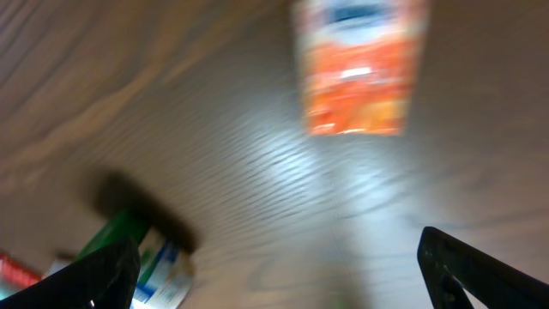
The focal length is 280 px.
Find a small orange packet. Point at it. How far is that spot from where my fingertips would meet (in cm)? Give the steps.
Where the fingertips would meet: pixel (271, 255), depth ~ 9.5 cm
Small orange packet: pixel (358, 34), depth ~ 14.9 cm
Forward = object depth - fingertip depth = 14.9 - 9.5 = 5.4 cm
Right of the fingertips ~ 4.7 cm
Down from the fingertips ~ -9.9 cm
Distance = sqrt(forward**2 + right**2 + down**2) = sqrt(5.4**2 + 4.7**2 + (-9.9)**2) = 12.2 cm
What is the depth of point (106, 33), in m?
0.172
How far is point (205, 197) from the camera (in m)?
0.235
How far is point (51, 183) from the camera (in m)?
0.247
